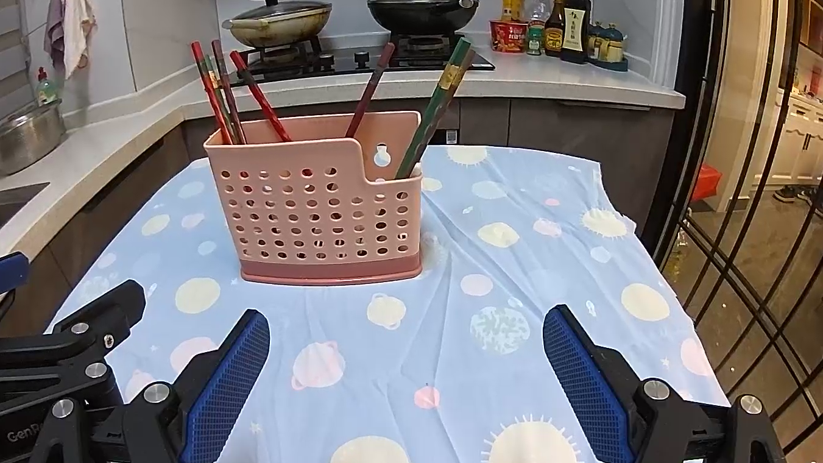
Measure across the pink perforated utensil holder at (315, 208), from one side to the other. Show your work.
Actual size ≈ 16.0 cm
Edges: (311, 116), (320, 284)
Size in the image = sqrt((320 - 311)^2 + (284 - 116)^2) = 168 px
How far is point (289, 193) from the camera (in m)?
0.30
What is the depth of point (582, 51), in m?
1.03
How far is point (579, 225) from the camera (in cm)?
42.9
